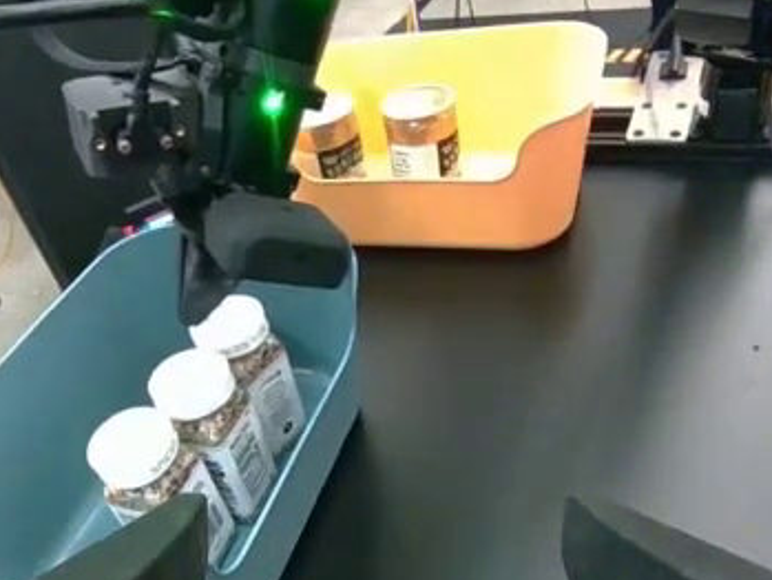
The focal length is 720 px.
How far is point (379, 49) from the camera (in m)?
0.67
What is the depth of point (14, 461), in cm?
43.0
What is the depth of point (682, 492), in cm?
40.3
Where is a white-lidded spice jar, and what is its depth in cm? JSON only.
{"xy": [195, 392], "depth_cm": 38.6}
